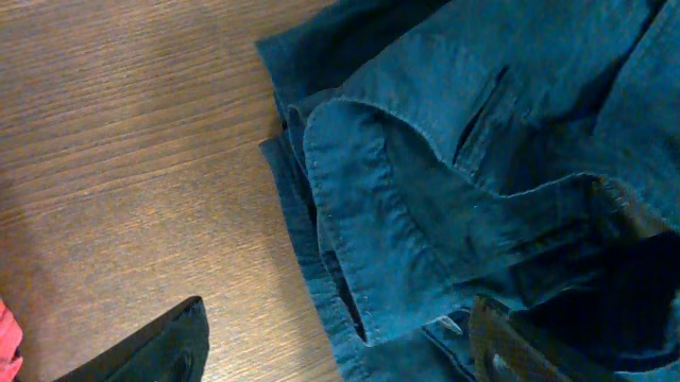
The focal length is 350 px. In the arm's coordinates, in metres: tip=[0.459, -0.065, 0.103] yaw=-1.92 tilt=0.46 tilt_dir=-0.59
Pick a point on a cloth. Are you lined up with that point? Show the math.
Cloth: at (473, 109)
Where the gripper would land: (317, 250)
Error right in the picture ≈ 0.067 m
Error up in the picture ≈ 0.070 m
Picture right, in the arm's axes = (cos(yaw), sin(yaw)) = (cos(-1.92), sin(-1.92)) = (-0.342, -0.940)
Picture up, in the arm's axes = (-sin(yaw), cos(yaw)) = (0.940, -0.342)
Move = error right × picture right + error up × picture up = 0.067 × (-0.342, -0.940) + 0.070 × (0.940, -0.342) = (0.043, -0.087) m
New position = tip + move = (0.459, -0.065) + (0.043, -0.087) = (0.502, -0.152) m
Length of the move = √(0.043² + (-0.087)²) = 0.097 m
Lined up (within 0.02 m)? 0.097 ≥ 0.02, so no
